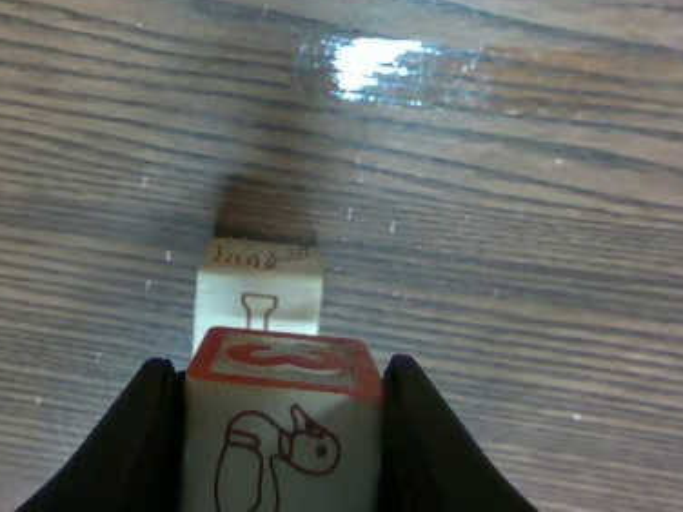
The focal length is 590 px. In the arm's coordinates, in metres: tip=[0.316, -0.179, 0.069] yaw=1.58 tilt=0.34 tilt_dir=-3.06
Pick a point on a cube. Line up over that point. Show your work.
Cube: pixel (284, 387)
Going straight down, the gripper lands at: (257, 394)
Error right in the image ≈ 0.004 m
Error up in the image ≈ 0.008 m
Image right, in the arm's axes = (cos(yaw), sin(yaw)) = (cos(1.58), sin(1.58)) = (-0.009, 1.000)
Image up, in the arm's axes = (-sin(yaw), cos(yaw)) = (-1.000, -0.009)
Move = error right × image right + error up × image up = 0.004 × (-0.009, 1.000) + 0.008 × (-1.000, -0.009) = (-0.008, 0.004) m
New position = tip + move = (0.316, -0.179) + (-0.008, 0.004) = (0.308, -0.175) m
Distance to move = √((-0.008)² + 0.004²) = 0.009 m
Already lined up (within 0.02 m)? 0.009 < 0.02, so yes
